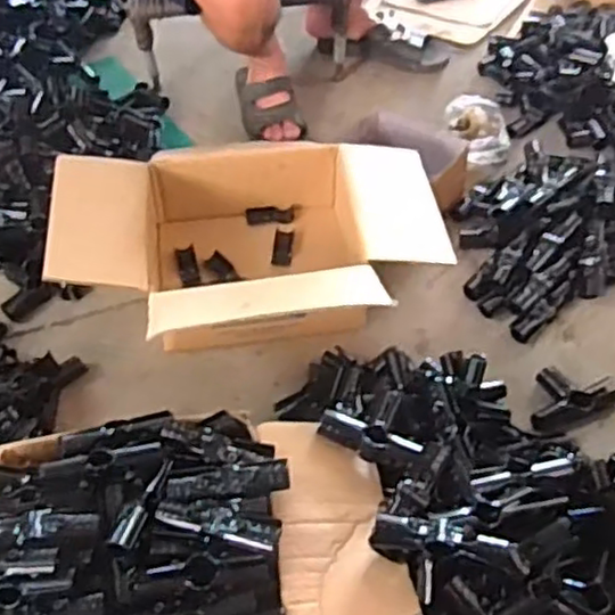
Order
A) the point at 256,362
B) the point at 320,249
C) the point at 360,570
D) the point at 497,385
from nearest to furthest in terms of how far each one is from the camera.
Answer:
the point at 360,570 < the point at 497,385 < the point at 256,362 < the point at 320,249

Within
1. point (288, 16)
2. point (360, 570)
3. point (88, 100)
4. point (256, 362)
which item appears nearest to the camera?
point (360, 570)

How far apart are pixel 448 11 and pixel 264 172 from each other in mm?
816

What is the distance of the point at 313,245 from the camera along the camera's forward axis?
127.4cm

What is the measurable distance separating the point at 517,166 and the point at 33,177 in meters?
0.847

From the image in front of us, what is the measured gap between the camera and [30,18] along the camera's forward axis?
1.657 metres

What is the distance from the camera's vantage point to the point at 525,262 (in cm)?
121.9

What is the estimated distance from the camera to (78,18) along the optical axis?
1734mm

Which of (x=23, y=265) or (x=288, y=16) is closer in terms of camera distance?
(x=23, y=265)

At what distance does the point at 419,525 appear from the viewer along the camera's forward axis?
751 millimetres

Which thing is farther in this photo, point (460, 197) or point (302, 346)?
point (460, 197)

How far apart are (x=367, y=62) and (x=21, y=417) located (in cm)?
106.5

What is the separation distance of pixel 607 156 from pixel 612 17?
44.4 cm

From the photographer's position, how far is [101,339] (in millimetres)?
1162

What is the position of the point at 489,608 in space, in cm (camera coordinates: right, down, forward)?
(17.8, 29.5, 72.8)

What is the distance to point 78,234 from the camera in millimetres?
1049

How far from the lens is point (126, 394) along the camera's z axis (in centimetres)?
107.7

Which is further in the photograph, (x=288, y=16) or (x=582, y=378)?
(x=288, y=16)

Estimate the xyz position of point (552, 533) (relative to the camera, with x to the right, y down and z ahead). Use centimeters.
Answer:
(25.0, 23.1, 76.7)

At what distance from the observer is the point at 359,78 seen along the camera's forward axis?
1.650 metres

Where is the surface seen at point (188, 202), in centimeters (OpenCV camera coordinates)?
(-20.1, -17.6, 128.5)

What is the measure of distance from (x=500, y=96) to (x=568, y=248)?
1.559 ft

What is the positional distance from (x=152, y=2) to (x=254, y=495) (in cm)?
106.4
